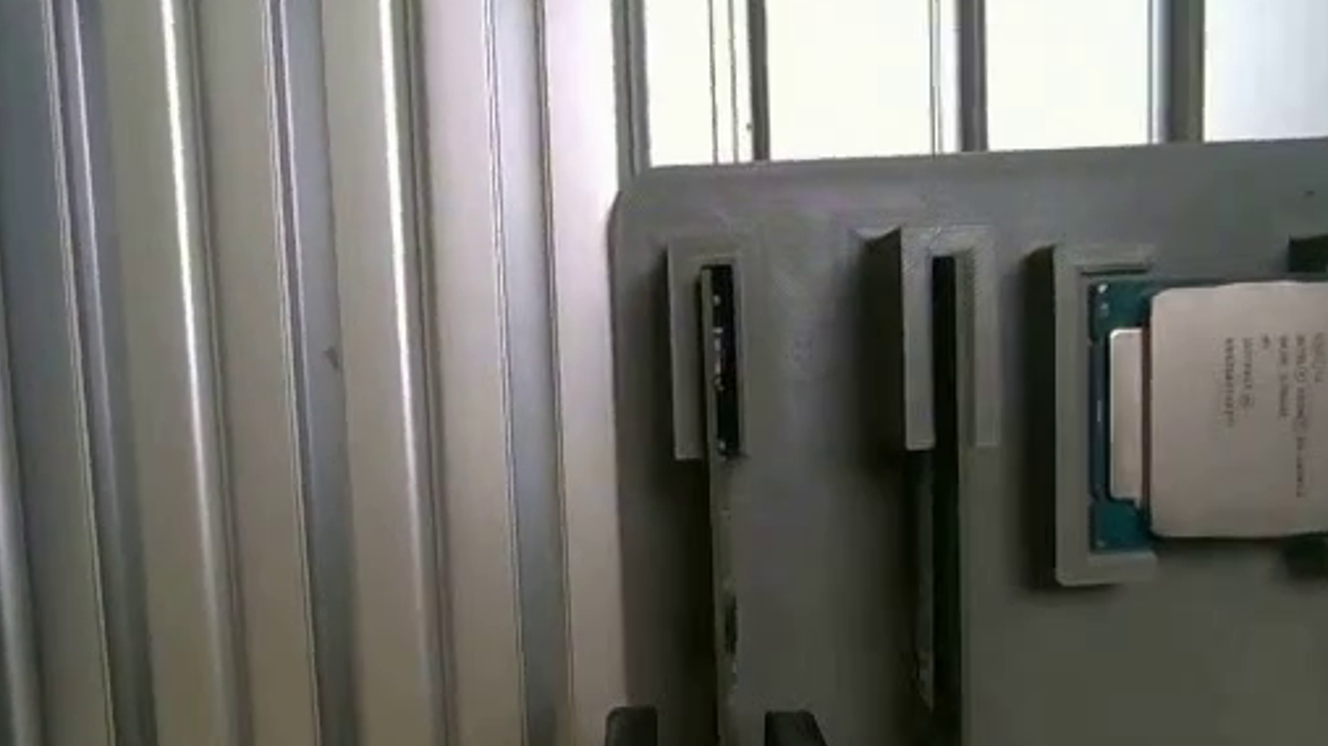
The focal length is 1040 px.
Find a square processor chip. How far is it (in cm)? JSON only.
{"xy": [1258, 401], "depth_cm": 16.9}
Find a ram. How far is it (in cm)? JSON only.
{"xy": [719, 365], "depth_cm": 16.4}
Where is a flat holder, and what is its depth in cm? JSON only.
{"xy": [839, 600], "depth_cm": 18.7}
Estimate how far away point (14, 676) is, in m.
0.200
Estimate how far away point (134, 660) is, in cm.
20.1
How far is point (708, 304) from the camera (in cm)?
15.6
